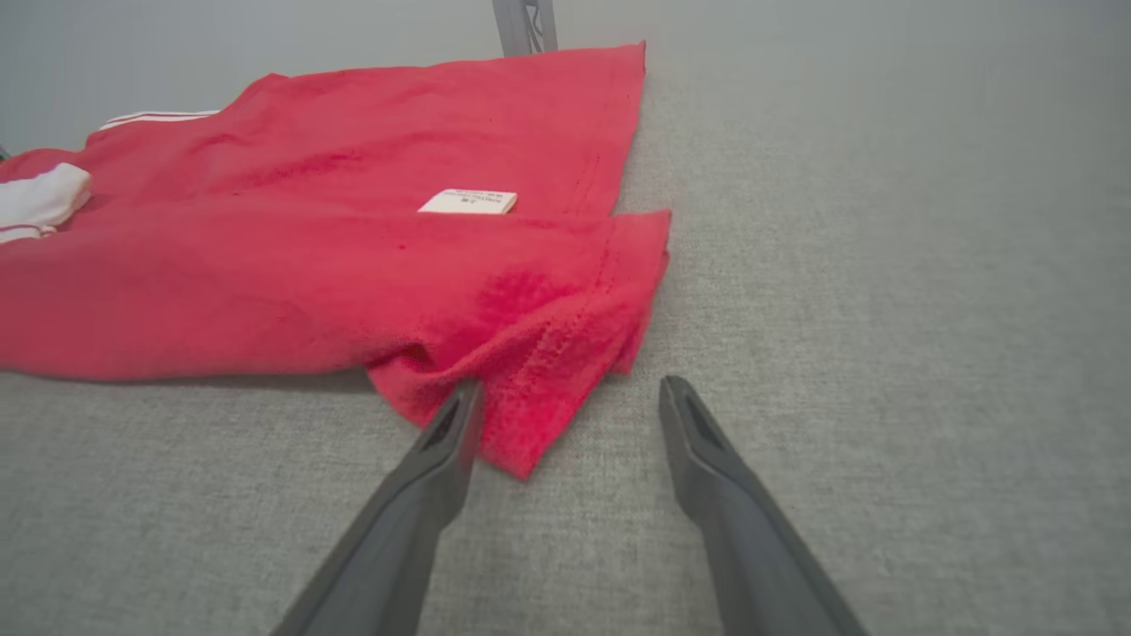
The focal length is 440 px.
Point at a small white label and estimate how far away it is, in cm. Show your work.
Pixel: (500, 201)
Edge pixels: (429, 200), (514, 202)
Size in the image = sqrt((514 - 429)^2 + (202 - 200)^2) = 85 px
True size ≈ 3.1 cm
Distance = focal length * true size / size in the image = 440 * 3.1 / 85 = 16.0 cm
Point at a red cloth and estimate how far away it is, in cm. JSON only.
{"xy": [249, 259], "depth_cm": 12.8}
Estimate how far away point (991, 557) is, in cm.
7.7
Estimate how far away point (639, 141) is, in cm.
18.6
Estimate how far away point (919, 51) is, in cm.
22.1
